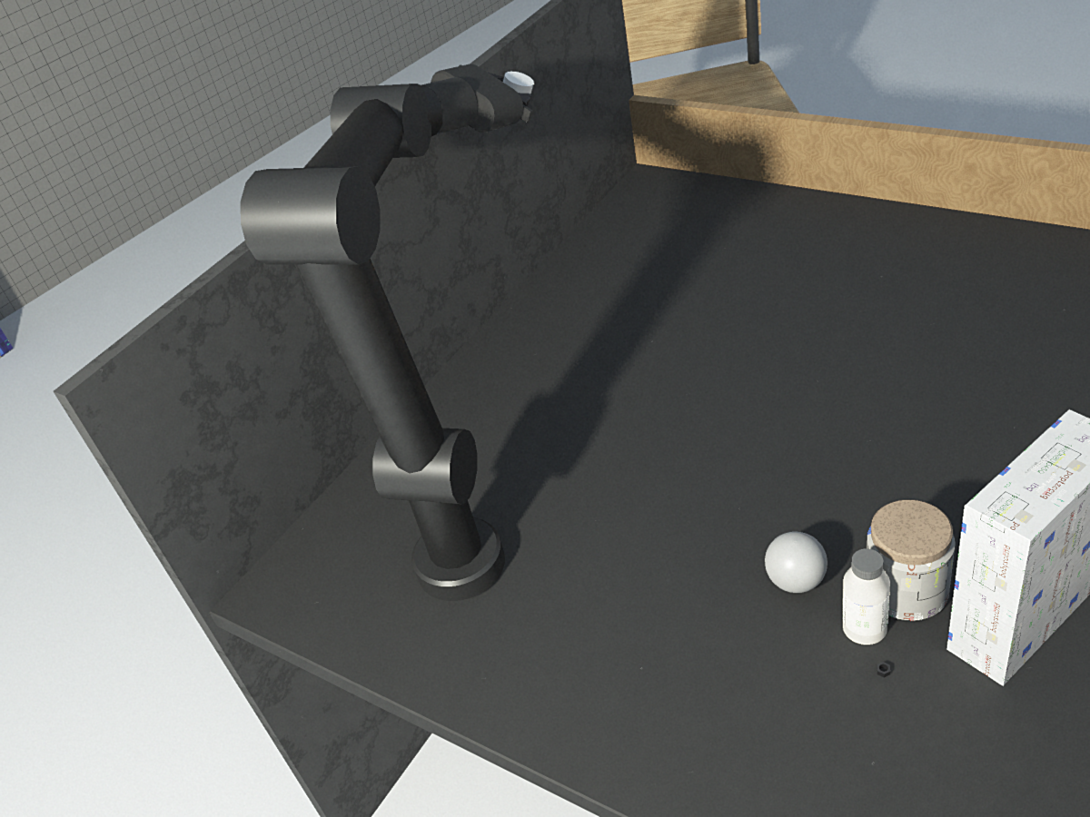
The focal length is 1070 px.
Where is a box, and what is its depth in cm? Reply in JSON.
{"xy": [1025, 552], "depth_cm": 92.9}
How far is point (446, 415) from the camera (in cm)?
151.5
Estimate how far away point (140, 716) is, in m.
1.969
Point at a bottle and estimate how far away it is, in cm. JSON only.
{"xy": [866, 598], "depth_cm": 107.1}
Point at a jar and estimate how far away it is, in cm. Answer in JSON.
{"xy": [914, 556], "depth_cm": 106.5}
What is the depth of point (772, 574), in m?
1.161
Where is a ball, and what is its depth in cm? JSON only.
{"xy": [796, 562], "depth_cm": 114.2}
